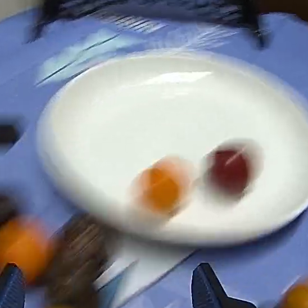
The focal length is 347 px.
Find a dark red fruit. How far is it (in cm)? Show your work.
Pixel: (230, 168)
Endpoints: (228, 194), (233, 147)
Apparent size = √((233 − 228)² + (194 − 147)²) = 47 px
Physical size ≈ 3.7 cm
Depth = focal length × physical size ÷ apparent size = 347 × 3.7 ÷ 47 = 27.3 cm
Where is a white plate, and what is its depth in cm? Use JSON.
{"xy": [164, 103], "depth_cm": 36.5}
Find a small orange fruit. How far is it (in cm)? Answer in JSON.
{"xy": [160, 188], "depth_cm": 23.8}
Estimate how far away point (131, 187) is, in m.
0.285
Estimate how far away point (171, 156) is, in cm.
30.9
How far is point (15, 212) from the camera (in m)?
0.253
